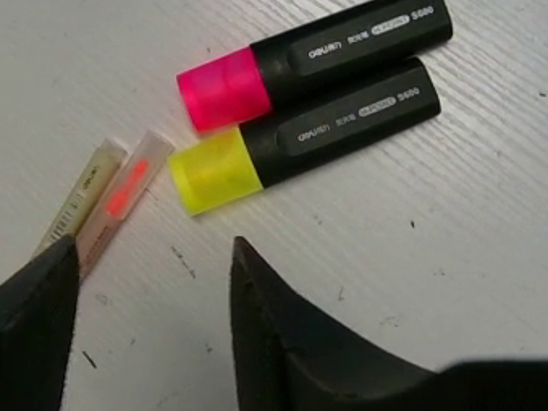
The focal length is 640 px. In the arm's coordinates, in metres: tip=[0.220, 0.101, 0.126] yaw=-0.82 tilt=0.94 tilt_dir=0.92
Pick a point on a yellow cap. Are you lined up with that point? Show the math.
Yellow cap: pixel (214, 172)
Going straight down, the gripper lands at: (229, 231)
Offset right in the image ≈ -0.004 m
Offset up in the image ≈ 0.024 m
Image right, in the arm's axes = (cos(yaw), sin(yaw)) = (cos(-0.82), sin(-0.82)) = (0.682, -0.731)
Image up, in the arm's axes = (-sin(yaw), cos(yaw)) = (0.731, 0.682)
Move = offset right · image right + offset up · image up = -0.004 · (0.682, -0.731) + 0.024 · (0.731, 0.682) = (0.015, 0.019) m
Target = tip + move = (0.220, 0.101) + (0.015, 0.019) = (0.235, 0.120) m
Length of the move = √(0.015² + 0.019²) = 0.024 m
Lined up (within 0.02 m)? 0.024 ≥ 0.02, so no
